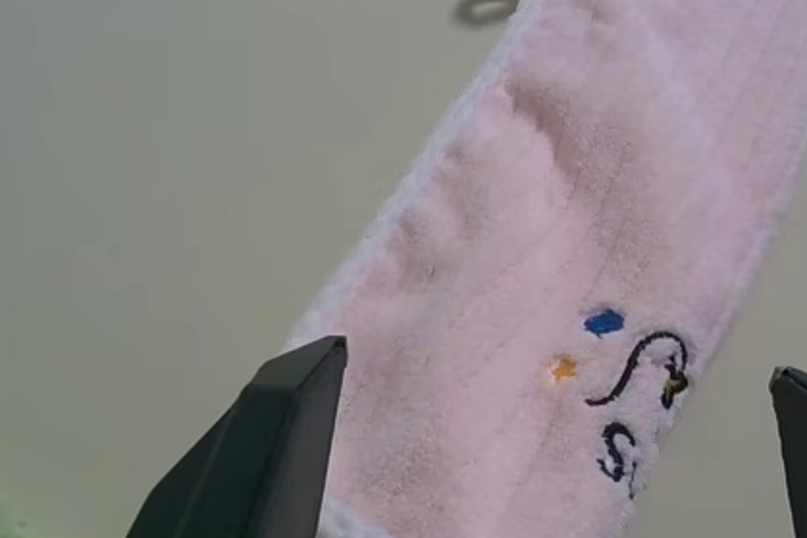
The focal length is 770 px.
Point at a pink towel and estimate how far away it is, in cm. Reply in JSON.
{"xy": [532, 305], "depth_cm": 21.2}
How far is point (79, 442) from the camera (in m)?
0.208
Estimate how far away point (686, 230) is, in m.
0.226
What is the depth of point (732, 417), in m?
0.228
